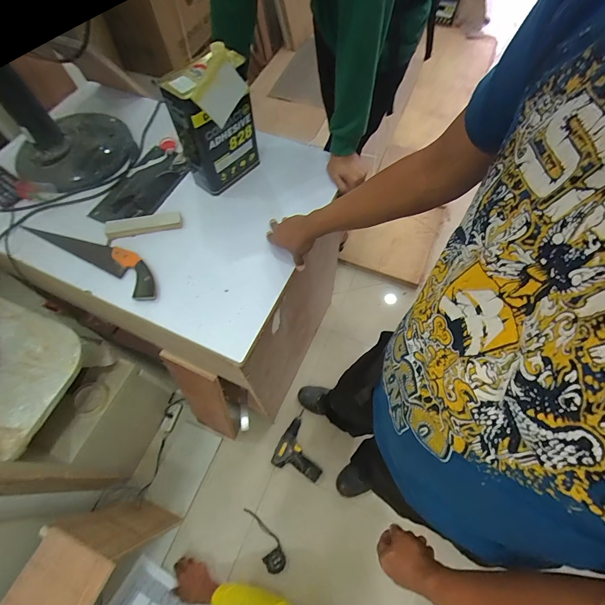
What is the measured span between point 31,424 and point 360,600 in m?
1.136

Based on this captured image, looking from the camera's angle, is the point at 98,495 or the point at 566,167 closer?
the point at 566,167

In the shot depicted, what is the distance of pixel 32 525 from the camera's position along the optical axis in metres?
0.759

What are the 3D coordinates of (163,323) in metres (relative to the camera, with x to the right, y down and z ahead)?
(-0.277, 0.043, 0.666)

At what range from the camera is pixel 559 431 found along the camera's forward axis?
0.184 m

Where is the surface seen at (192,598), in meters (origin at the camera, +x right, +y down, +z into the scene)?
(-0.340, 0.914, 1.031)

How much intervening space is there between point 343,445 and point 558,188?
125.9 centimetres

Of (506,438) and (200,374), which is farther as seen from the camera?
(200,374)

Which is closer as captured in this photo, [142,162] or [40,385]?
[40,385]

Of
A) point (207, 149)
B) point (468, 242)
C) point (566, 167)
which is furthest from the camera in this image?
point (207, 149)

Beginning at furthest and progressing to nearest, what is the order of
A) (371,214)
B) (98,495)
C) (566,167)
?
1. (98,495)
2. (371,214)
3. (566,167)

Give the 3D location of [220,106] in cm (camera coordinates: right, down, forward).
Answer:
(-15.7, -37.4, 63.7)

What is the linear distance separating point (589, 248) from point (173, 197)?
81.2 cm

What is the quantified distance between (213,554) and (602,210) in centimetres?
142.6

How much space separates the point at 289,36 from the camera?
1705mm

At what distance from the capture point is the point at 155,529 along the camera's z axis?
101.5cm

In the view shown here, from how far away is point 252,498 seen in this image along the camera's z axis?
4.056 feet

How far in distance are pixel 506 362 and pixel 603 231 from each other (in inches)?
3.95

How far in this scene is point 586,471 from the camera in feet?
0.575

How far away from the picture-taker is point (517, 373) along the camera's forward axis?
0.708ft

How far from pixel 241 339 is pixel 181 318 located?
0.422 ft

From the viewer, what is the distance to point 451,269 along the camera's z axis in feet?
0.992

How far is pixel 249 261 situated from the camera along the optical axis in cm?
76.6
